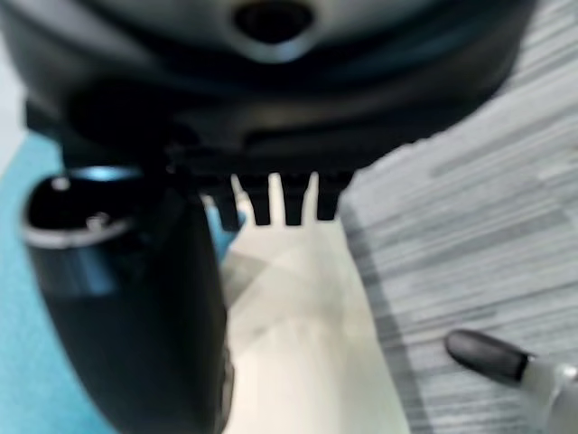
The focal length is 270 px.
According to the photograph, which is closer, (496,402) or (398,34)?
(398,34)

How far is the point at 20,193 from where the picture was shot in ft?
1.035

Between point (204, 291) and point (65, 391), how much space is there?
0.263 meters

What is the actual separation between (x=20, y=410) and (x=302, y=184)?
34.0 centimetres

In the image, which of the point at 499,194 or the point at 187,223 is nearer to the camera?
the point at 187,223

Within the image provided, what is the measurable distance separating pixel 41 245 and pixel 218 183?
6.2cm

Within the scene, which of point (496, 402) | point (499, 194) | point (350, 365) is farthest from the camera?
point (499, 194)

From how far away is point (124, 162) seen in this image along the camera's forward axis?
63 mm

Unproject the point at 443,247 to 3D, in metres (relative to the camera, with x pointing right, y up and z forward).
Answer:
(0.359, -0.048, 0.622)

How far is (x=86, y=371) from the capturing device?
6.9 centimetres

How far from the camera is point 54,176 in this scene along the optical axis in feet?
0.204

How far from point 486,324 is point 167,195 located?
669 mm

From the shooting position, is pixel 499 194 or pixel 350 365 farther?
pixel 499 194

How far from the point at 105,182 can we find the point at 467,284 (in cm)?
68.3

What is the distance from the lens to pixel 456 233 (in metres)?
0.618

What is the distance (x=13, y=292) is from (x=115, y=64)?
33.5 centimetres

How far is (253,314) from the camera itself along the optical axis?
30.2cm

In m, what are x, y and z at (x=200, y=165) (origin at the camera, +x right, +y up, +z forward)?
(-0.024, 0.017, 0.075)

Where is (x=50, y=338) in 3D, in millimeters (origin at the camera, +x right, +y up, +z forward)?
(-207, -98, 236)

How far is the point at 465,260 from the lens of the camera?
1.947 feet

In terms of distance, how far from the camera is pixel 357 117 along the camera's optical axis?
0.054 m

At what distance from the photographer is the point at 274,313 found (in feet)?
0.975

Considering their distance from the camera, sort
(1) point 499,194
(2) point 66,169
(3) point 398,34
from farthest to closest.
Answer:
(1) point 499,194
(2) point 66,169
(3) point 398,34
